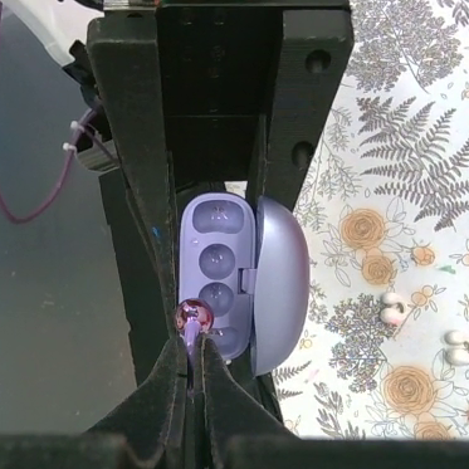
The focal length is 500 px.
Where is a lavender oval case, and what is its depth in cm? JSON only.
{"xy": [218, 223], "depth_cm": 18.3}
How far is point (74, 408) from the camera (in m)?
0.51
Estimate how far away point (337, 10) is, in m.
0.15
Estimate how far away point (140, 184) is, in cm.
17.9
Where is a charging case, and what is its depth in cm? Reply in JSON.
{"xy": [243, 259], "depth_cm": 18.0}
